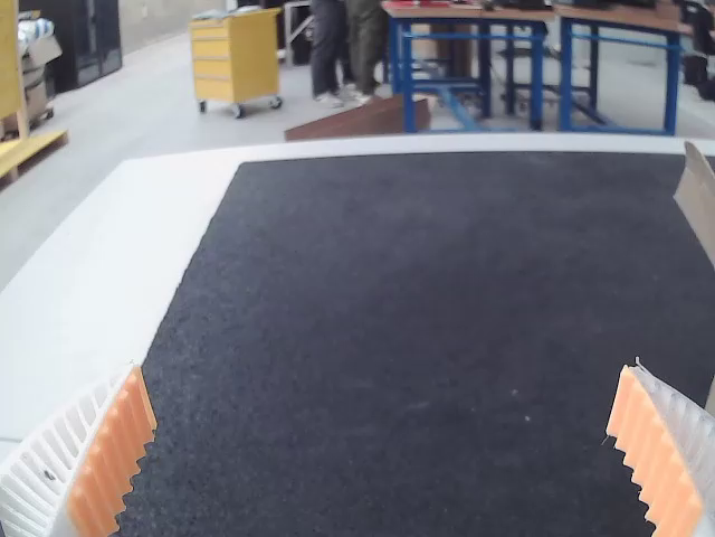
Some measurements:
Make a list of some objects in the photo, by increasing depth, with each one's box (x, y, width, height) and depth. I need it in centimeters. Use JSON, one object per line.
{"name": "black mat", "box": [121, 153, 594, 384], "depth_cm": 48.8}
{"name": "blue metal workbench", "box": [556, 6, 128, 129], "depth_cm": 289.5}
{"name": "cardboard box", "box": [285, 95, 145, 46], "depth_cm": 317.3}
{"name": "yellow wooden pallet", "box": [0, 131, 68, 49], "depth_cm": 399.9}
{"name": "yellow drawer cabinet", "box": [190, 9, 93, 108], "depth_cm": 446.8}
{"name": "cardboard box", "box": [22, 35, 41, 35], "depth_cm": 482.6}
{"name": "cardboard box", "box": [412, 23, 62, 54], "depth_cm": 484.6}
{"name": "cardboard box", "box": [22, 59, 23, 29], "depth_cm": 491.2}
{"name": "cardboard box", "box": [2, 82, 46, 50], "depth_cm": 505.6}
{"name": "black cabinet", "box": [20, 0, 102, 92], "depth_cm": 638.4}

